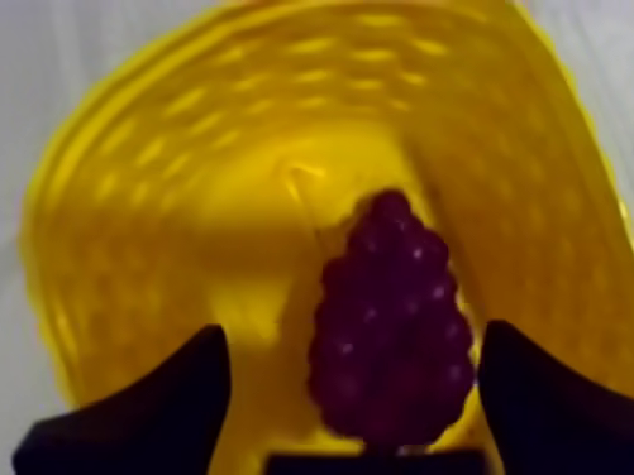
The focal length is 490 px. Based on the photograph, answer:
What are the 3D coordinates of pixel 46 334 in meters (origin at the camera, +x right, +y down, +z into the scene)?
(-0.090, 0.032, 0.142)

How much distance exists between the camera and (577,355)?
17.2 cm

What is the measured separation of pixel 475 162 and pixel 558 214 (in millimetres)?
56

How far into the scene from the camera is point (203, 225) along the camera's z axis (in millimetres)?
254

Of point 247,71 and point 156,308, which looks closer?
point 247,71

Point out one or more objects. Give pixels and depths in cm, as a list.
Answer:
- yellow basket (132,190): 20.2 cm

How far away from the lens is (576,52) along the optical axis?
0.798 ft

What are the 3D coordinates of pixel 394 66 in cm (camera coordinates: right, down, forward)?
(3.2, -7.3, 19.8)

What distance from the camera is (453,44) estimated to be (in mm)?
170

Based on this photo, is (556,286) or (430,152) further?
(430,152)

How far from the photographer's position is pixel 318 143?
25.2cm

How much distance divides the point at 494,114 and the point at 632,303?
0.300 feet

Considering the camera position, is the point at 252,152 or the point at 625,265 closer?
the point at 625,265

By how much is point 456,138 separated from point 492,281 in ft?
0.233

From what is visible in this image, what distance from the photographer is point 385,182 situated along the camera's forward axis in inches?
9.83

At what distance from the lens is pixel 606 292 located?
14.9 cm

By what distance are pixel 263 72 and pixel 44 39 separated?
0.651 feet

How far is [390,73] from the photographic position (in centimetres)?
20.5
